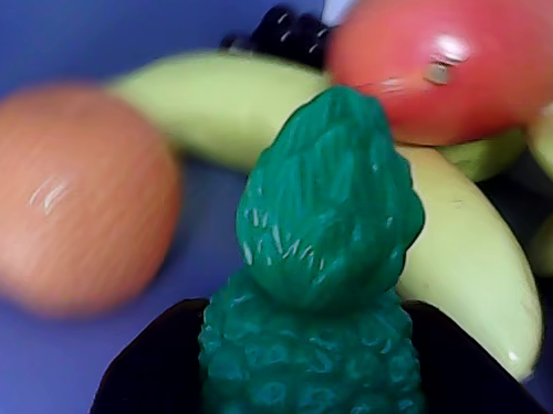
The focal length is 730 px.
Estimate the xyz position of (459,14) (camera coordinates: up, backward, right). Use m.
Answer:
(0.045, -0.164, 0.043)

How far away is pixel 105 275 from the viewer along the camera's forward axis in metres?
0.154

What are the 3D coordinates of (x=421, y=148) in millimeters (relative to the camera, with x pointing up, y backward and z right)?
(16, -193, 39)

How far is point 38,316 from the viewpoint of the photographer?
0.542 ft

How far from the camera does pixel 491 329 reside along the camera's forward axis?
0.157 meters

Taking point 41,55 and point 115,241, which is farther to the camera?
point 41,55

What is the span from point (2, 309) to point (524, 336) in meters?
0.117

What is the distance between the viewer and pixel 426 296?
171 mm

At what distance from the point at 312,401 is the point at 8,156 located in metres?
0.086

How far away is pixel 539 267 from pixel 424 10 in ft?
0.275

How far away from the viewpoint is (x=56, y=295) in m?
0.153

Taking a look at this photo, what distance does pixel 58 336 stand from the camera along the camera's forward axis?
163 millimetres

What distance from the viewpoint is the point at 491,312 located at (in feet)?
0.522

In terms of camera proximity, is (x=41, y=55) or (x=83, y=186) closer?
(x=83, y=186)

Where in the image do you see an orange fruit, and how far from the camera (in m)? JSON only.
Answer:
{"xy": [63, 193], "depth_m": 0.146}

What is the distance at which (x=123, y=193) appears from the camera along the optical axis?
0.152 meters

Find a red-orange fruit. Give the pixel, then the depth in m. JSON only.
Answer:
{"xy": [460, 39], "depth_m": 0.164}

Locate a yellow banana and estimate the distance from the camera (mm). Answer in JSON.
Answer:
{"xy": [471, 255], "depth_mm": 167}

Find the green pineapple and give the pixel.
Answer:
(327, 200)

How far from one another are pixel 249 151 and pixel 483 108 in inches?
2.62
